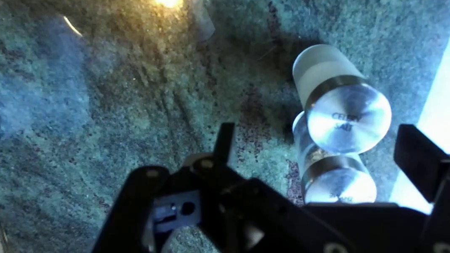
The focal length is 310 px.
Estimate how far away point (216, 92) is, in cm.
26.2
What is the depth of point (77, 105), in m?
0.268
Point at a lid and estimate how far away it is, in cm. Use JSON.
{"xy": [348, 108], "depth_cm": 16.5}
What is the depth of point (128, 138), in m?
0.281
